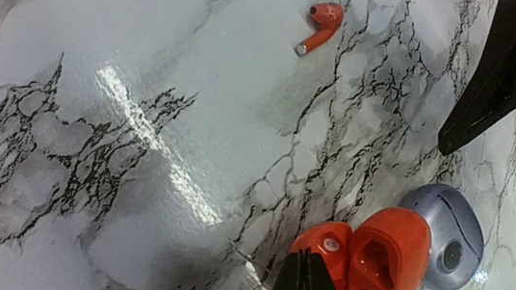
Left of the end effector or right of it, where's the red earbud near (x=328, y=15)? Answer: Right.
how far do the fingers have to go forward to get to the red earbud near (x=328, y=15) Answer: Around 9.1 cm.
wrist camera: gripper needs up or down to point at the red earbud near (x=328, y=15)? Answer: Up.
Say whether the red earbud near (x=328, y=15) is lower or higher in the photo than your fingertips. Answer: Higher.
